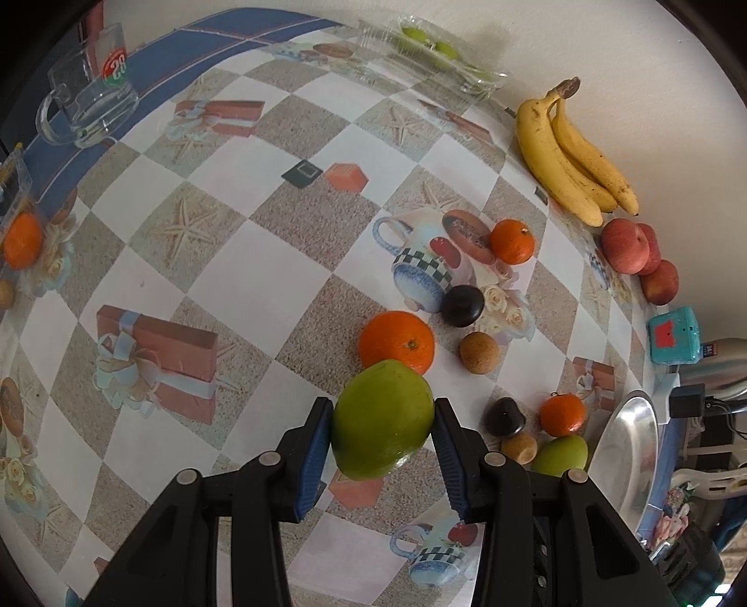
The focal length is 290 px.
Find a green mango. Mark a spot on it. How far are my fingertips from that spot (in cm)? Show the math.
Where the fingertips would meet: pixel (377, 403), depth: about 13.1 cm
Green mango: pixel (383, 420), depth: about 9.5 cm
Forward = object depth - fingertip depth = 9.5 - 13.1 = -3.6 cm
Right of the fingertips: about 0.2 cm
Down from the fingertips: about -0.3 cm
Distance = sqrt(forward^2 + right^2 + down^2) = sqrt((-3.6)^2 + 0.2^2 + (-0.3)^2) = 3.6 cm
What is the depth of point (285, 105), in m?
0.177
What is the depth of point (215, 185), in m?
0.152
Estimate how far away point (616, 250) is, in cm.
24.9
